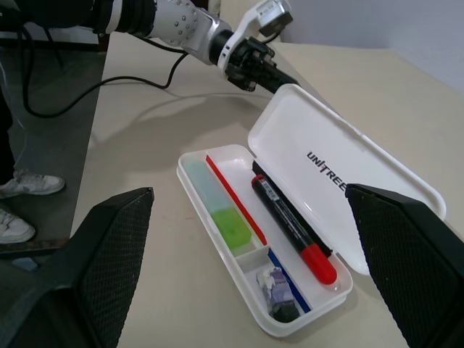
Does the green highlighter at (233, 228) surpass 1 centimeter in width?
Yes.
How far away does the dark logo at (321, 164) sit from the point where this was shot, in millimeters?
272 millimeters.
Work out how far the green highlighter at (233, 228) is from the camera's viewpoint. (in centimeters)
26.5 centimeters.
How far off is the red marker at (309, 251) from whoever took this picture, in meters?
0.246 meters.
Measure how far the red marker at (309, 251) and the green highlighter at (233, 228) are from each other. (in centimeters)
7.1 centimeters.
